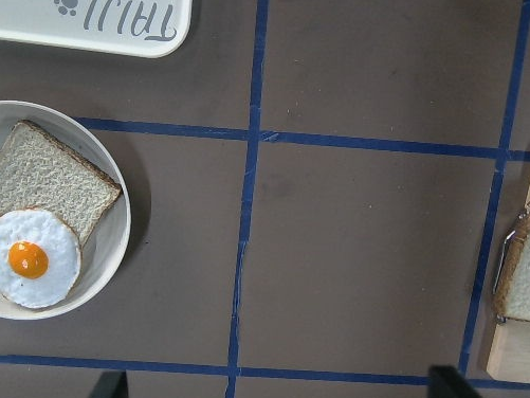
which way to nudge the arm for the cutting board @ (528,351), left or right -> right
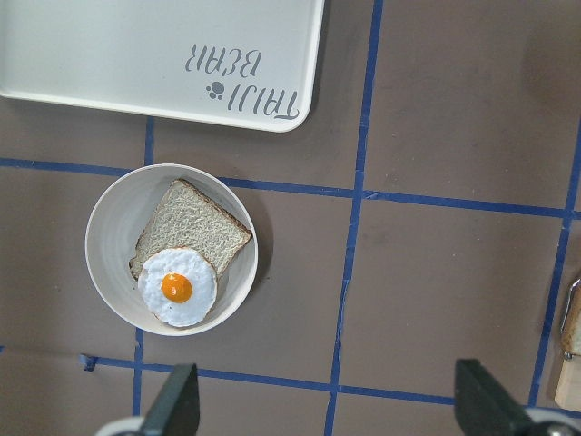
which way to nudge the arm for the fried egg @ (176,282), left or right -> left
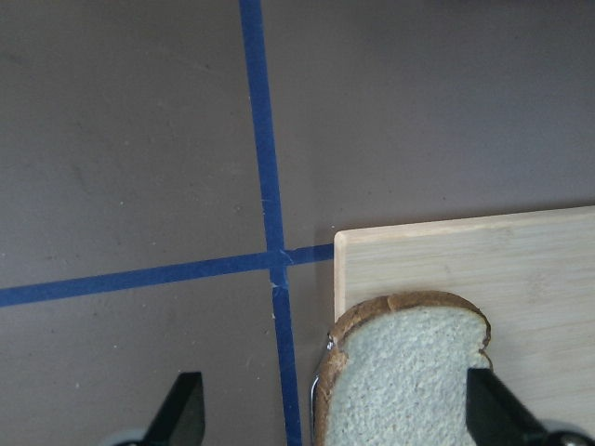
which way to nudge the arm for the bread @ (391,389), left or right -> right
